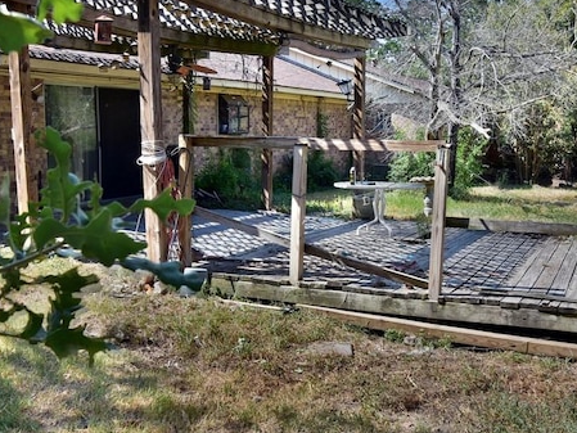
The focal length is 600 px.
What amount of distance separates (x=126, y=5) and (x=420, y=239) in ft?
15.3

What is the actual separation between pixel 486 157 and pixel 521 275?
12950 mm

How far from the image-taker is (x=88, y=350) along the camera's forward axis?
1171mm

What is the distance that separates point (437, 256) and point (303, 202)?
4.03 feet

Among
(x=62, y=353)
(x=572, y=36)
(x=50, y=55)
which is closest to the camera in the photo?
(x=62, y=353)

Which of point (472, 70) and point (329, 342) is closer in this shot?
point (329, 342)

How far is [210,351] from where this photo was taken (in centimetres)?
426

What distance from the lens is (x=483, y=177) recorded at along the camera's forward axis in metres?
17.4

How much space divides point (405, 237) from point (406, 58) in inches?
281

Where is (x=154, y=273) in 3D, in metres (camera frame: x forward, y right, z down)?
(1.08, -0.23, 0.10)

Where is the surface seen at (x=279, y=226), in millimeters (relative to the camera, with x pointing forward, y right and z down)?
(8522, -121, 143)

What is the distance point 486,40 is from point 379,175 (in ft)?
18.0

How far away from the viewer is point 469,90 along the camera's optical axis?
1248 cm

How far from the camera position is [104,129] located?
10.5 m

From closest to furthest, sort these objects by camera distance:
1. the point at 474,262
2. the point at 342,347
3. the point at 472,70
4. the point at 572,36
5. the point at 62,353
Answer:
1. the point at 62,353
2. the point at 342,347
3. the point at 474,262
4. the point at 472,70
5. the point at 572,36

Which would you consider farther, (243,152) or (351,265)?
(243,152)

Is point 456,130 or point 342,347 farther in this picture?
point 456,130

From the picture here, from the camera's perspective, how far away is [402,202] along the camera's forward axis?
1233 cm

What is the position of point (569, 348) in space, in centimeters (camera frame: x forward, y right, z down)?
(435, 209, 98)

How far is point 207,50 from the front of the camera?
9.58 meters

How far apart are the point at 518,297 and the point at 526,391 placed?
50.4 inches

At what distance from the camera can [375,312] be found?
506cm

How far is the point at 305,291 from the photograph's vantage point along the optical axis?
5.20 meters
